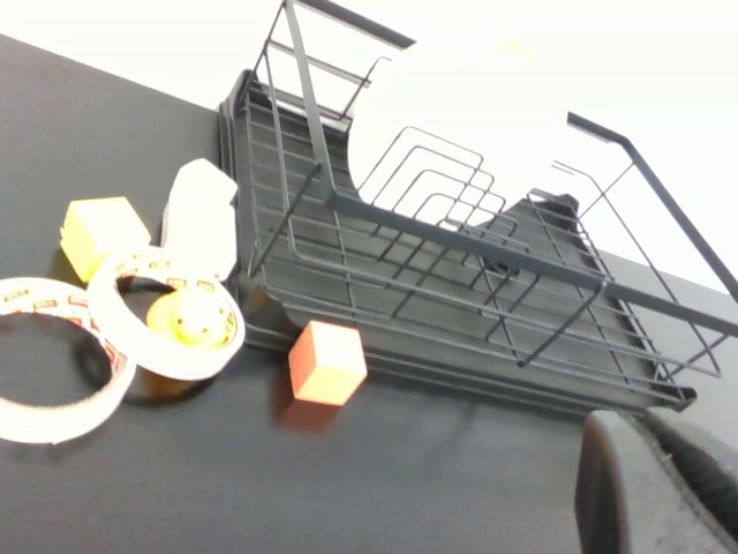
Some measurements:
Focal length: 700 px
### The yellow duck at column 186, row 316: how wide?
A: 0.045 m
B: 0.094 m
A

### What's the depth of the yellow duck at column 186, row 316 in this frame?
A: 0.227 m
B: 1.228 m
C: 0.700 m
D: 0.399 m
D

